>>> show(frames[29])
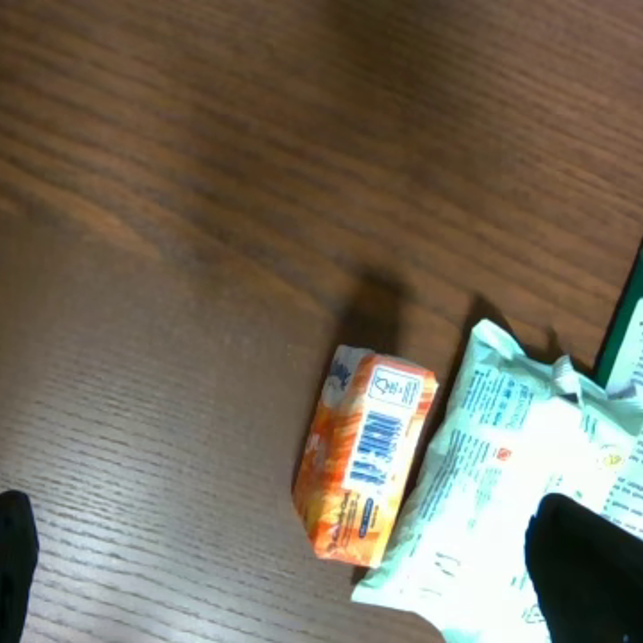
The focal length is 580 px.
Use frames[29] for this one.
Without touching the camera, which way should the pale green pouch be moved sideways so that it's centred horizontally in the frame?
left
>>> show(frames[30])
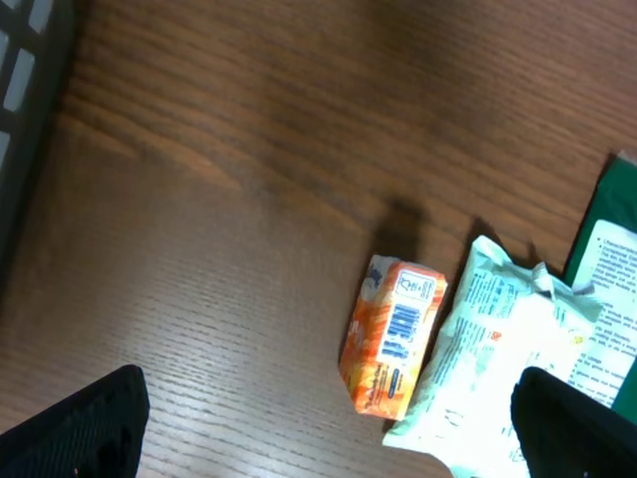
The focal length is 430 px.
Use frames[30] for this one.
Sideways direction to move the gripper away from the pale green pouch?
left
